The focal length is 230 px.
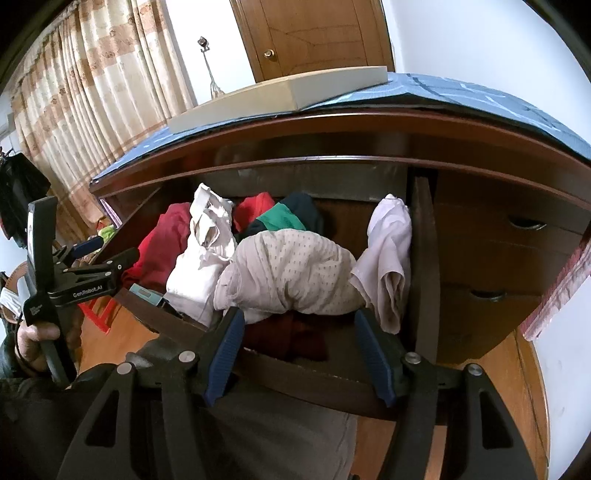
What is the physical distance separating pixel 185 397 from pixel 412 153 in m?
0.248

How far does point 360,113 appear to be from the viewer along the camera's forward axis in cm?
17.7

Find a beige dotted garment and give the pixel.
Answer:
(288,273)

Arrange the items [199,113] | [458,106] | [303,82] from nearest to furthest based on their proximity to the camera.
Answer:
[458,106] < [303,82] < [199,113]

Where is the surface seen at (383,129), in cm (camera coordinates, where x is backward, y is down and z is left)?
(-18.1, -11.8, -7.8)

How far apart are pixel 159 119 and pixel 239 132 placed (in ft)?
5.006

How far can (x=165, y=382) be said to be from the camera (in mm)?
65

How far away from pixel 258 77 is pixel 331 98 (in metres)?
1.371

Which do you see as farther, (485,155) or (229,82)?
(229,82)

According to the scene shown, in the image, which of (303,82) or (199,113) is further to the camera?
(199,113)

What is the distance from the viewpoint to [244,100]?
0.679ft

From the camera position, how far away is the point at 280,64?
1066mm

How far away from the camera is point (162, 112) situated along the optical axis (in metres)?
1.115

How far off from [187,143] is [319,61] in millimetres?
1320

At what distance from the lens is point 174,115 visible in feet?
3.665

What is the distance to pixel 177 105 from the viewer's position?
1094mm

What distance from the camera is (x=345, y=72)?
0.691ft

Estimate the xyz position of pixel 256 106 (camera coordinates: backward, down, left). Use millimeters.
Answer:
(-207, -160, 47)
